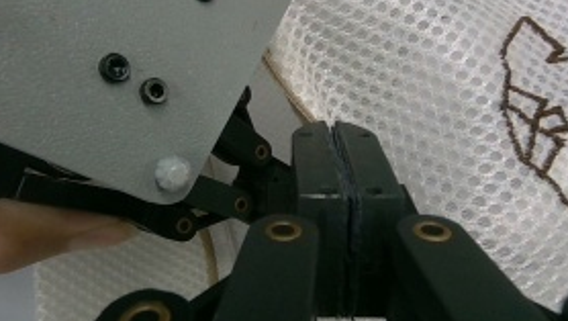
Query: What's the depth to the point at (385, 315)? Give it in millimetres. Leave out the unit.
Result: 102
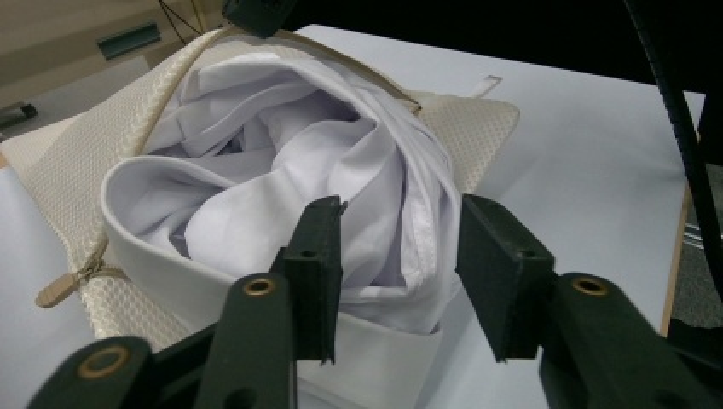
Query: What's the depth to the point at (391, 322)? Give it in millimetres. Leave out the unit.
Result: 129
